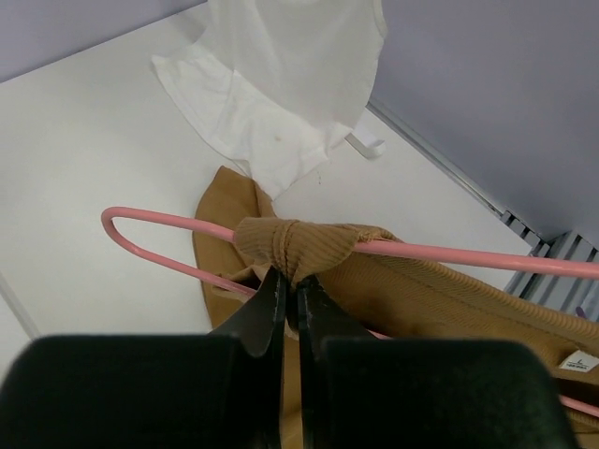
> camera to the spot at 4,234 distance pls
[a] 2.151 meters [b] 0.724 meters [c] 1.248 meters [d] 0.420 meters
[d] 0.420 meters
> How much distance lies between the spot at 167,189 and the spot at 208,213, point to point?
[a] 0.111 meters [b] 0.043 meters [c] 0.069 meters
[c] 0.069 meters
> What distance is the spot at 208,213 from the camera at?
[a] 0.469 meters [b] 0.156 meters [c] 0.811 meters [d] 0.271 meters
[a] 0.469 meters
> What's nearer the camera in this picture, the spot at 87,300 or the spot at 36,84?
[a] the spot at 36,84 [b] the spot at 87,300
[b] the spot at 87,300
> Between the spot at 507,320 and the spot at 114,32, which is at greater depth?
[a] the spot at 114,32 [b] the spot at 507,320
[a] the spot at 114,32
